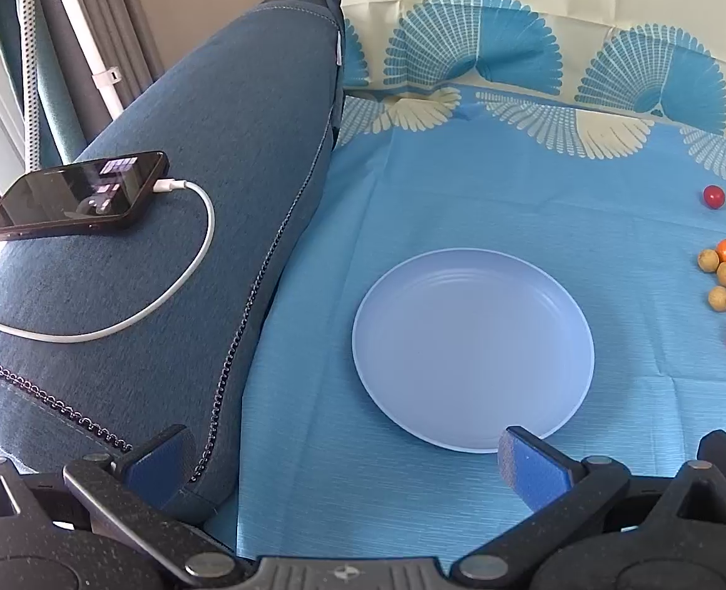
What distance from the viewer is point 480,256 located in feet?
1.318

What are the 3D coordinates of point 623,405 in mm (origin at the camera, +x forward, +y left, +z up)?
(318, -206, -85)

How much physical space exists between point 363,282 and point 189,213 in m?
0.170

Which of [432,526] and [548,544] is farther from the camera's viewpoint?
[432,526]

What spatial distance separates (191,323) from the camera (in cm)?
29.1

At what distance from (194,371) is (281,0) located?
0.597 meters

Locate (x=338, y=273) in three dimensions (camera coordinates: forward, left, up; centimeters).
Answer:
(41.3, 2.1, 1.9)

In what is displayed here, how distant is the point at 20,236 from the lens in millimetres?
260

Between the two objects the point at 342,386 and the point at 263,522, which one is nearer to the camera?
the point at 263,522

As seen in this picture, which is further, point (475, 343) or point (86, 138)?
point (86, 138)

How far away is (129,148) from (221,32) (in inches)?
12.18

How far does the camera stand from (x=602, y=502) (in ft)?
0.232

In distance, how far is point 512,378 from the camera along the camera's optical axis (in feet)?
1.112

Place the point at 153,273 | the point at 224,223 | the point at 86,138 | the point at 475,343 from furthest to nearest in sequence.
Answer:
the point at 86,138
the point at 475,343
the point at 224,223
the point at 153,273

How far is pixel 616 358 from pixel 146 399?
13.92 inches

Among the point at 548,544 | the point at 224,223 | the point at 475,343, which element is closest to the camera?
the point at 548,544

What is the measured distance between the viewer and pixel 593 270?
1.347 ft

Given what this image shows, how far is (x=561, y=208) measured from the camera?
0.466 meters

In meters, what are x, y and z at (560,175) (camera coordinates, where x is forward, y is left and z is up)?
(0.502, -0.232, 0.142)

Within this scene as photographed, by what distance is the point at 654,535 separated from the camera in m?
0.056

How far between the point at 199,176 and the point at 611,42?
55.8cm

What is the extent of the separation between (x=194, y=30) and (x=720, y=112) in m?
0.963

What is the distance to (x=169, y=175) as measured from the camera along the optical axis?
31.0cm
